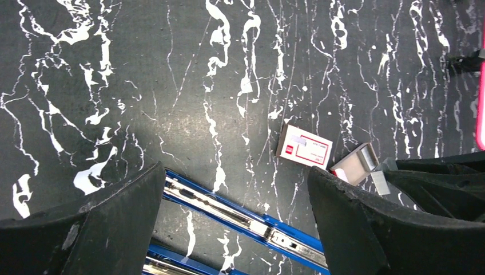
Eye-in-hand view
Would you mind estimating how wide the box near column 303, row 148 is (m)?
About 0.039 m across.
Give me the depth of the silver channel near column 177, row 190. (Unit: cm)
That's 23.1 cm.
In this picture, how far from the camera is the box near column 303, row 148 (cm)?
Somewhere near 29.9 cm.
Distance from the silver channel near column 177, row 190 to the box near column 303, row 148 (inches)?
6.2 in
